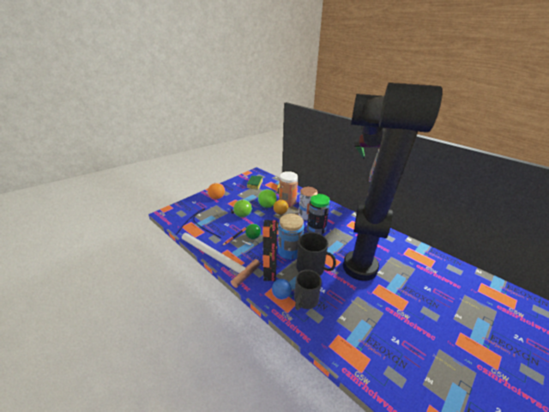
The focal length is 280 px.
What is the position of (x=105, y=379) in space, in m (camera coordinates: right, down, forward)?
(-0.790, 0.814, 1.312)

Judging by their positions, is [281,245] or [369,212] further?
[281,245]

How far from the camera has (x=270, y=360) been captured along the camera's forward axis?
1396 mm

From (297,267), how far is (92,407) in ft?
3.764

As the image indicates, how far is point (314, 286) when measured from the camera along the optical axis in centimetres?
81.9

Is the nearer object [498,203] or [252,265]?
[252,265]

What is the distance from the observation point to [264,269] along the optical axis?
2.745 ft

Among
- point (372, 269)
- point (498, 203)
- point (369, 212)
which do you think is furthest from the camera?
point (498, 203)

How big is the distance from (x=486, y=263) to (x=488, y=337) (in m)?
0.496

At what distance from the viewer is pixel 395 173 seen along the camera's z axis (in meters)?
0.623

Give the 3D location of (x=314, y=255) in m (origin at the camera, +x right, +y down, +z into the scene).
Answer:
(0.117, 0.145, 0.823)

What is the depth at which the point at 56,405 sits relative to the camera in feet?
4.015

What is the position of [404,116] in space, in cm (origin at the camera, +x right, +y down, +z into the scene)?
(23.7, -16.4, 51.1)

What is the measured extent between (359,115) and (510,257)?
83.1 cm

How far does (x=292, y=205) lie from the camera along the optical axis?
47.34 inches

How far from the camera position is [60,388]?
128.0 cm

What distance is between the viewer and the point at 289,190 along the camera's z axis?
3.776 feet

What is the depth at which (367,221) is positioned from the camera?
76.8 cm

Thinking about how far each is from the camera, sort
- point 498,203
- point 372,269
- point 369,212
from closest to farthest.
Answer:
point 369,212 < point 372,269 < point 498,203

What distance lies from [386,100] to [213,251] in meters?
0.683

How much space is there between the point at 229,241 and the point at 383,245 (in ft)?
1.813

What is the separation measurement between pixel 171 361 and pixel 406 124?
146.8cm
